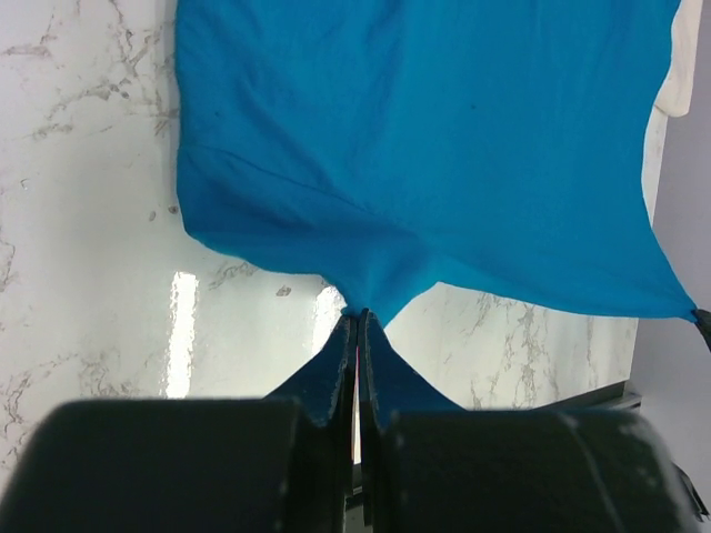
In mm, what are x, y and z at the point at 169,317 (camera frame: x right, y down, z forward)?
(-108, 27, 243)

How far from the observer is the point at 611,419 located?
0.033 metres

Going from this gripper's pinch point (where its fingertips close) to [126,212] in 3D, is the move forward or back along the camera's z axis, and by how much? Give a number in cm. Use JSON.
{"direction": "forward", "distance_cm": 7.4}

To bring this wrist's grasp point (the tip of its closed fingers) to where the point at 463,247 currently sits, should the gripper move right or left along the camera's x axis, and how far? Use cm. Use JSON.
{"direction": "right", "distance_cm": 9.0}

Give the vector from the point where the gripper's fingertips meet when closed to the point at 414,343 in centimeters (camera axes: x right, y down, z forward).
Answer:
(4.7, 4.6, 22.7)

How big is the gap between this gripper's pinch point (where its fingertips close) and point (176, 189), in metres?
0.147

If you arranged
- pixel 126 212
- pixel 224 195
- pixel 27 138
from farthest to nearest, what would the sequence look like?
pixel 224 195 → pixel 126 212 → pixel 27 138

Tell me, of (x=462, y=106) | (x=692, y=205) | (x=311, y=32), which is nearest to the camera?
(x=311, y=32)

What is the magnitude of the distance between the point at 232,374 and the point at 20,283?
0.398 ft

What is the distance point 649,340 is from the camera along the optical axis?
77.4cm

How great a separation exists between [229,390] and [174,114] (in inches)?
6.49

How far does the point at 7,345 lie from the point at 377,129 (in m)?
0.250

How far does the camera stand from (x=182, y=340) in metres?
0.250

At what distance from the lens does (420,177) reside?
0.347 metres

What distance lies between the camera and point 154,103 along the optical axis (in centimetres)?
22.6

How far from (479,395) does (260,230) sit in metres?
0.306

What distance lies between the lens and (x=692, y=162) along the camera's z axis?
74.1 centimetres

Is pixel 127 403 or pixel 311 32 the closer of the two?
pixel 127 403

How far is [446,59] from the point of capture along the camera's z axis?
0.354 m

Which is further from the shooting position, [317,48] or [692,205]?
[692,205]

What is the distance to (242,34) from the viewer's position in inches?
9.64

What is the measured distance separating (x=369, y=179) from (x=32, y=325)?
21.5 cm

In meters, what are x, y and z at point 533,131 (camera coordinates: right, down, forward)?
(0.175, -0.139, 0.441)

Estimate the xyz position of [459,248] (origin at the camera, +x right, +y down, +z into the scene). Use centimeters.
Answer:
(8.4, -1.7, 37.4)

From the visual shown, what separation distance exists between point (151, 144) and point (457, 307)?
287mm

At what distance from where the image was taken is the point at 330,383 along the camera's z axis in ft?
0.285

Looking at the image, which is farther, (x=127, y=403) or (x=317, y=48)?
(x=317, y=48)
